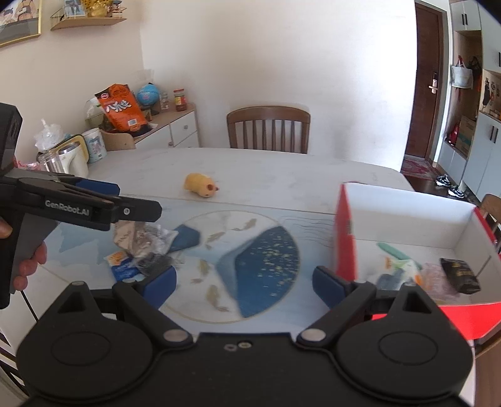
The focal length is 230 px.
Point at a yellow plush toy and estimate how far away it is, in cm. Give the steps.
Position in the image: (197, 182)
Opposite edges: (197, 193), (205, 175)
Size in pixels = √((205 - 197)² + (193 - 175)²) = 20 px
Real size ≈ 4.3 cm
Depth = focal length · real size / size in pixels = 230 · 4.3 / 20 = 49.5 cm
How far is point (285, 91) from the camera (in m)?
1.135
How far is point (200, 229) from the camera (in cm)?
43.3
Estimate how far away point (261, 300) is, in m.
0.304
